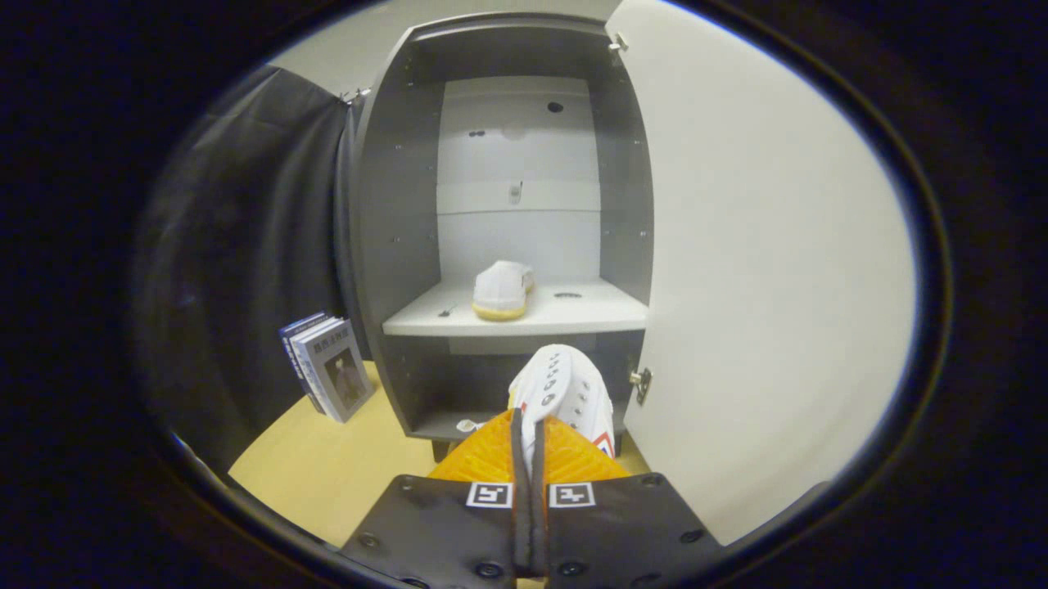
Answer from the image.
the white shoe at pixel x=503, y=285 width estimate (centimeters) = 5.9
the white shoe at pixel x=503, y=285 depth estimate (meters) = 0.291
